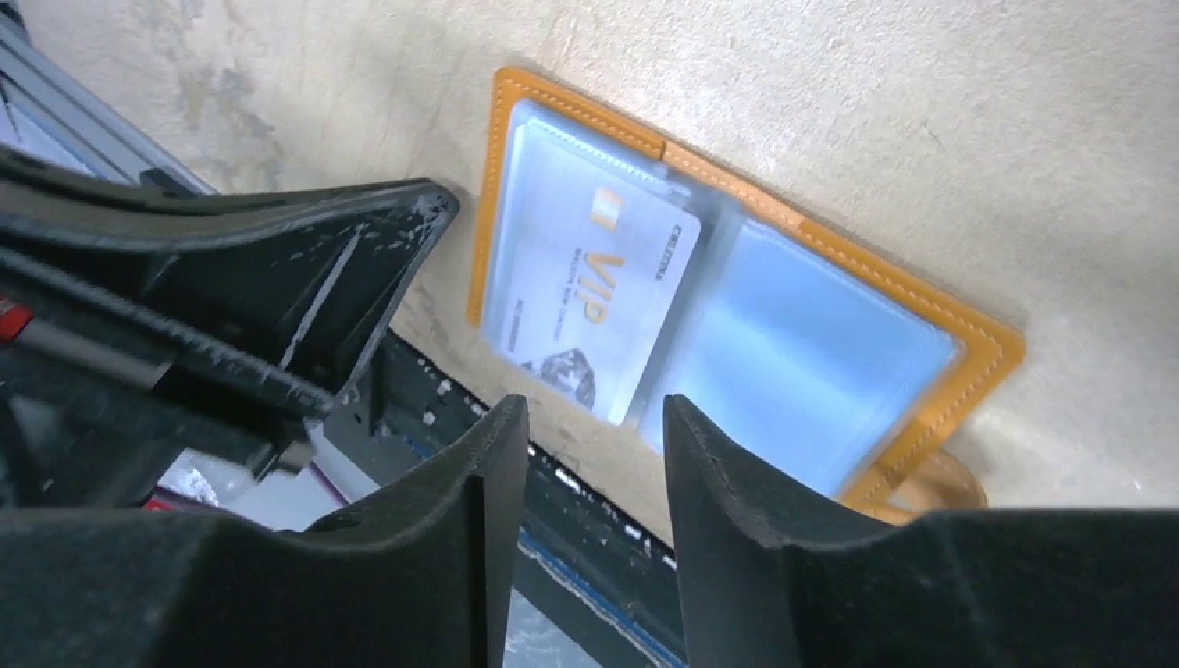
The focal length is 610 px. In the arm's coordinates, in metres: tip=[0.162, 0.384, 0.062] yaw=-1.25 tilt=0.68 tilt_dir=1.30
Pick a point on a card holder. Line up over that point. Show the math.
Card holder: at (820, 299)
Going straight down, the gripper lands at: (675, 334)
Error right in the image ~ 0.039 m
Error up in the image ~ 0.023 m
Image right, in the arm's axes = (cos(yaw), sin(yaw)) = (cos(-1.25), sin(-1.25)) = (0.315, -0.949)
Image up, in the arm's axes = (-sin(yaw), cos(yaw)) = (0.949, 0.315)
Move = error right * image right + error up * image up = 0.039 * (0.315, -0.949) + 0.023 * (0.949, 0.315) = (0.034, -0.030) m
New position = tip + move = (0.162, 0.384) + (0.034, -0.030) = (0.196, 0.354) m
Distance to move = sqrt(0.034**2 + (-0.030)**2) = 0.045 m
Lined up before moving (within 0.02 m)? 0.045 >= 0.02, so no
